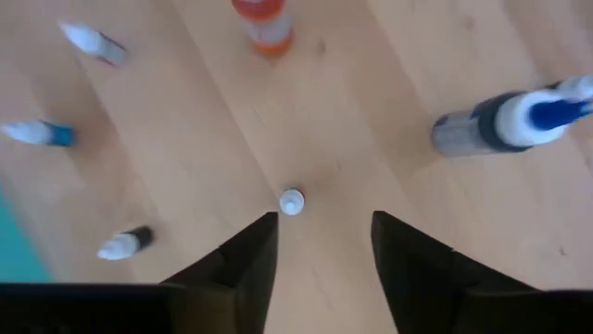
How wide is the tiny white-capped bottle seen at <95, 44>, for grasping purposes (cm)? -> 1.7cm
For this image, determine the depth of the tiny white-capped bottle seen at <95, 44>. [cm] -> 21.8cm
